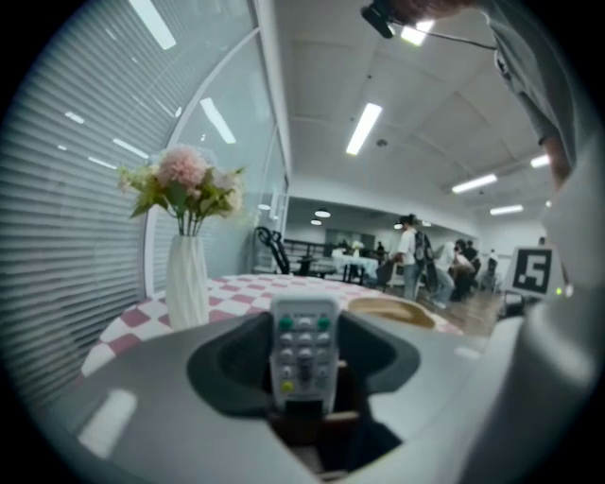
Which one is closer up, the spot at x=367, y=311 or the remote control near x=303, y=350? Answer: the remote control near x=303, y=350
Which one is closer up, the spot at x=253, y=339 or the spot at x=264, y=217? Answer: the spot at x=253, y=339
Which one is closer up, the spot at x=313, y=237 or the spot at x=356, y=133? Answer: the spot at x=356, y=133
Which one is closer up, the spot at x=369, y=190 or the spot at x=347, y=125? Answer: the spot at x=347, y=125
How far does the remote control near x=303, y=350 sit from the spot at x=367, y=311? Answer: 0.28 m
